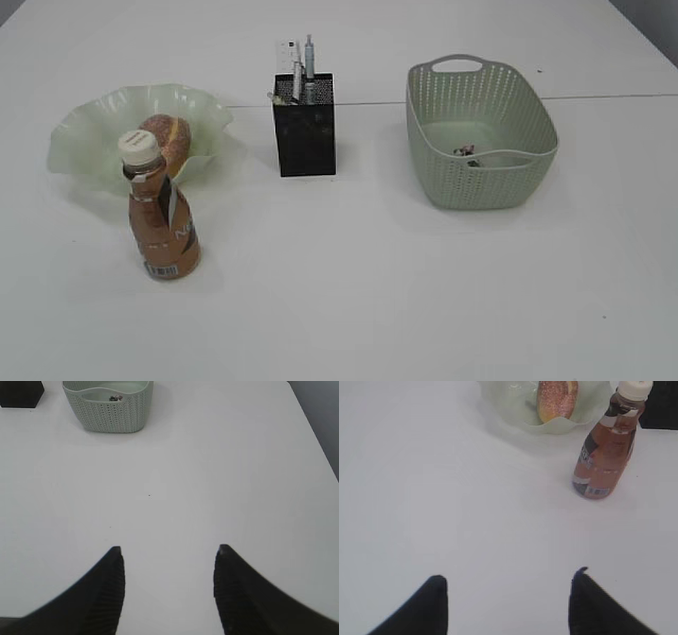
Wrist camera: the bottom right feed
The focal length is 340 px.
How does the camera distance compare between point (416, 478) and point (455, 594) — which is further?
point (416, 478)

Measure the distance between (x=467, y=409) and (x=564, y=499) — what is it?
225 millimetres

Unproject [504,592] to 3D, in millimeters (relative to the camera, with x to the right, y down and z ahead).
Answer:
(-4, 90, 368)

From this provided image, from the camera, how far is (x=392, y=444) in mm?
489

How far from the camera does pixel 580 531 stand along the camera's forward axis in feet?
1.407

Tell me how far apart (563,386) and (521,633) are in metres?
0.352

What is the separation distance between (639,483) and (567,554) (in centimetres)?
16.9

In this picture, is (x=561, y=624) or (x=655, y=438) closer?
(x=561, y=624)

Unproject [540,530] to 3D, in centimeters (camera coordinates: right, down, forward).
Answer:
(3.9, 2.8, 42.2)

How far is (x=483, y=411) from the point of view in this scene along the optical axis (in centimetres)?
55.6

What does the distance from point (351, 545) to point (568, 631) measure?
251 mm

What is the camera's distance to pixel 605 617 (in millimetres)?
89

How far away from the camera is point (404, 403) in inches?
21.60

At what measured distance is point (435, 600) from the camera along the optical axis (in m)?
0.099

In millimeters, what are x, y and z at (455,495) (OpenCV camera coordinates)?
(-68, -16, 443)

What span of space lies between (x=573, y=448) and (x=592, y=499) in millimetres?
100

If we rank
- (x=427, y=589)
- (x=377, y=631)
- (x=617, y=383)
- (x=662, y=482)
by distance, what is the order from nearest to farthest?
(x=377, y=631) → (x=427, y=589) → (x=662, y=482) → (x=617, y=383)

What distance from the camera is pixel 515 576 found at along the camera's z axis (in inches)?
14.98

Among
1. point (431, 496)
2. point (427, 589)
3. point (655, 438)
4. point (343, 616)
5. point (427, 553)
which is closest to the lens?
point (427, 589)

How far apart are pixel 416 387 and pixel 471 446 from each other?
16.6 centimetres

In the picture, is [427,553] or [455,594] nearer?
[455,594]

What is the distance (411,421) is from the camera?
0.522 metres

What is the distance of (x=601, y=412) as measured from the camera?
1.664 ft
